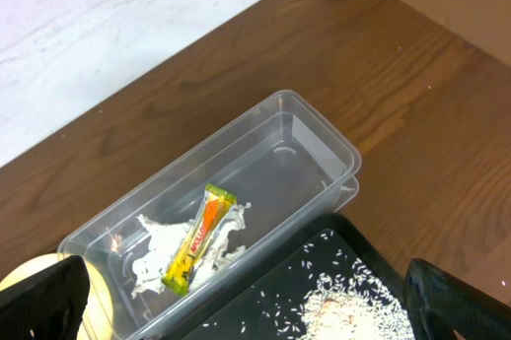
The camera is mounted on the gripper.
<question>How far ahead along the tool axis is the black tray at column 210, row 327 from the TCP? [centimeters]</question>
<answer>19.2 cm</answer>
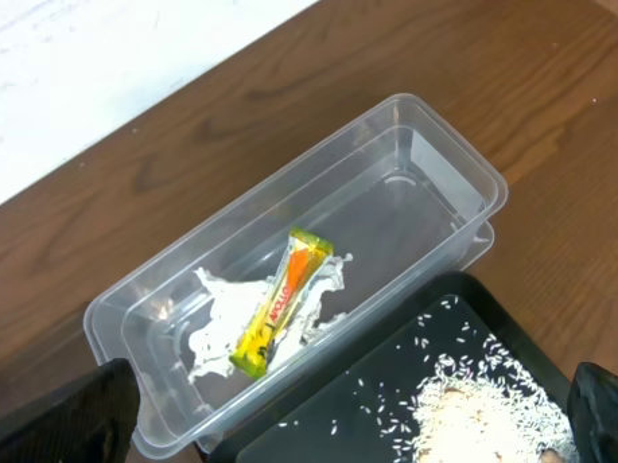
<question>How far ahead along the tool axis is the black tray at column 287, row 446 from the TCP? [centimeters]</question>
<answer>19.2 cm</answer>
